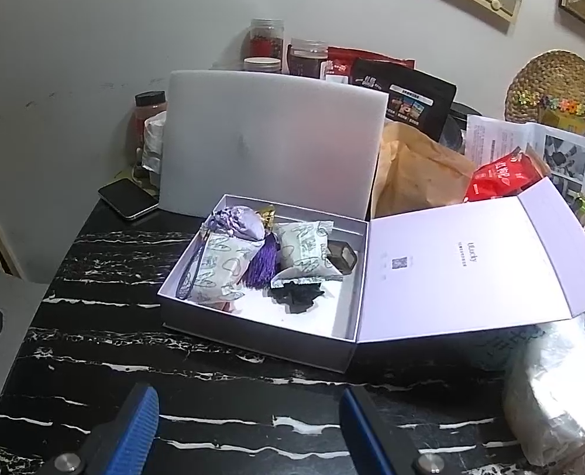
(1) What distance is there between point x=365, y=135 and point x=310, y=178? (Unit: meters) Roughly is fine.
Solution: Approximately 0.11 m.
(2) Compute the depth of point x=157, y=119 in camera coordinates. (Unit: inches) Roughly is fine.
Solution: Approximately 24 in.
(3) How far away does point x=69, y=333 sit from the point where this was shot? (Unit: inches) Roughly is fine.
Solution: Approximately 15 in.
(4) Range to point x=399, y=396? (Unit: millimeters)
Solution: Approximately 372 mm.
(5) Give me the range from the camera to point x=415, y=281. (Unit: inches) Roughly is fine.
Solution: Approximately 15 in.
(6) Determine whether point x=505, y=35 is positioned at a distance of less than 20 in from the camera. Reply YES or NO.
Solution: NO.
